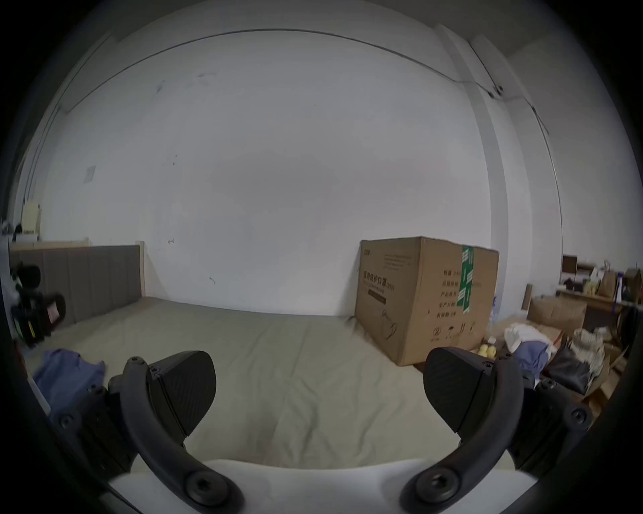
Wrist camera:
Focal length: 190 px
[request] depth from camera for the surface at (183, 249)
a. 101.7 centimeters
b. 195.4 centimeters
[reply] a.
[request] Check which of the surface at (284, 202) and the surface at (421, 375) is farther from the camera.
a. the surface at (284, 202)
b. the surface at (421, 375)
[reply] a.
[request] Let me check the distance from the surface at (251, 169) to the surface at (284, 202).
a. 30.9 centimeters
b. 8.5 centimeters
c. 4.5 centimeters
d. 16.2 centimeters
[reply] a.
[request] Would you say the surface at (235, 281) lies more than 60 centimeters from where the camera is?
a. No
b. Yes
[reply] b.
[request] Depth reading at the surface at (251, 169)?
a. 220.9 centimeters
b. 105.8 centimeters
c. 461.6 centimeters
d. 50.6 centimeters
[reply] b.
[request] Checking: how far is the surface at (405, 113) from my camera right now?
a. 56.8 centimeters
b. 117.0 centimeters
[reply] b.
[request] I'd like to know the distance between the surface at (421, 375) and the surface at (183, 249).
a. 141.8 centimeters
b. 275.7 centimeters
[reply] a.
